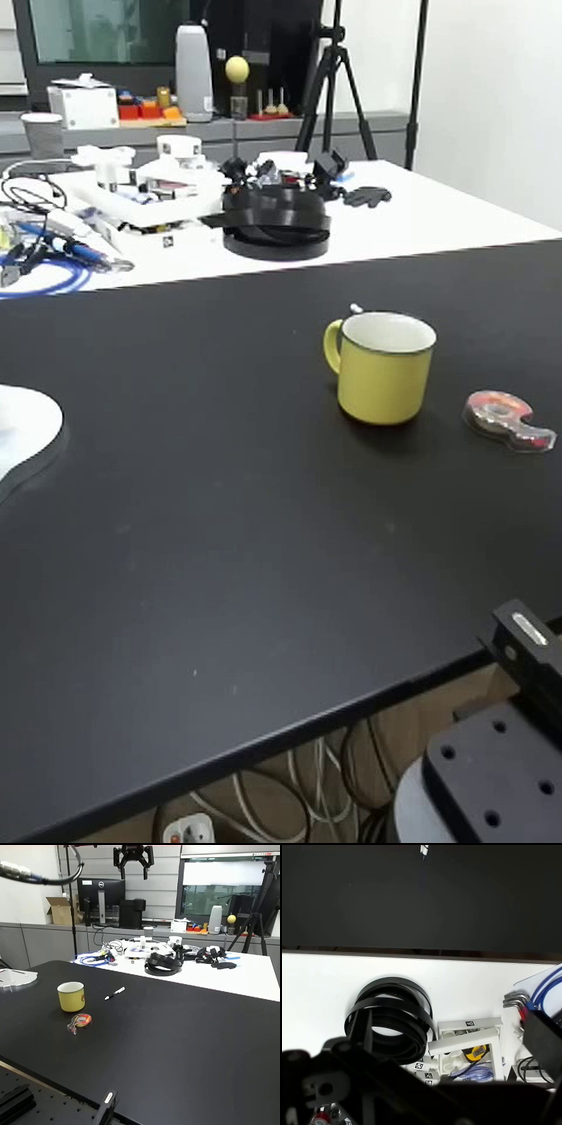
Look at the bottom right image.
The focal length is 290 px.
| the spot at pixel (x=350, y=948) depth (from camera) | 65cm |
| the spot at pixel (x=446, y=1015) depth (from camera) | 75cm |
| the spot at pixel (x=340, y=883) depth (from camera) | 54cm |
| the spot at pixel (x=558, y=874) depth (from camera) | 58cm |
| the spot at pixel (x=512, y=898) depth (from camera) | 59cm |
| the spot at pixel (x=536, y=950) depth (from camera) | 65cm |
